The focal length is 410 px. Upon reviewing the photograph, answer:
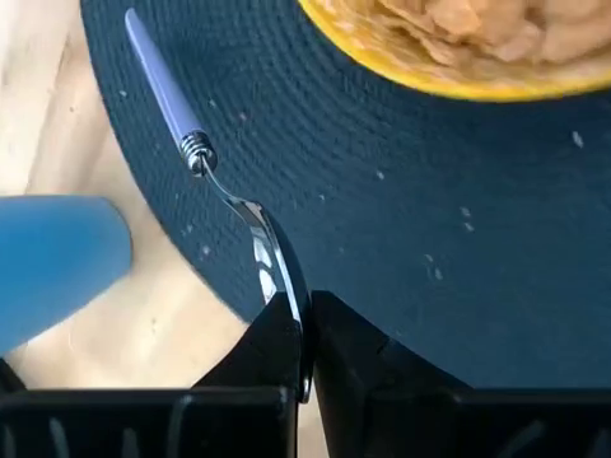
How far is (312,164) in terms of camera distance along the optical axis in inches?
6.82

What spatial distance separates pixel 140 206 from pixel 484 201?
17.0 centimetres

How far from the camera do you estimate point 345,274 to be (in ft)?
0.59

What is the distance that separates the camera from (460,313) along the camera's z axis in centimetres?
16.5

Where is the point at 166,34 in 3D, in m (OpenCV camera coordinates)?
(-0.065, -0.090, 0.185)

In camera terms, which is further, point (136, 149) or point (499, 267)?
point (136, 149)

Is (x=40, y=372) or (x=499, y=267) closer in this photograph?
(x=499, y=267)

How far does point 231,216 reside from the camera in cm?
19.5

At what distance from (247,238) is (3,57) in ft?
0.65

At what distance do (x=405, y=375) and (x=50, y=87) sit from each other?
0.833 feet

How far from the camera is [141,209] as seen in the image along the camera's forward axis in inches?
8.74

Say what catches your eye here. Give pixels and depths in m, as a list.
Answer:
- pale handle [157,70]: 0.136 m

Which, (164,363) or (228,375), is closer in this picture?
(228,375)

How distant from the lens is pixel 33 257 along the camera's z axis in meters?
0.18

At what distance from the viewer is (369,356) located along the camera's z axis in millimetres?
70

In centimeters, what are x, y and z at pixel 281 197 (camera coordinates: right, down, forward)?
(-1.1, -1.4, 18.3)

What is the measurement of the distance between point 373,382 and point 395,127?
114 millimetres

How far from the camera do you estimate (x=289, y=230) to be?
185 millimetres
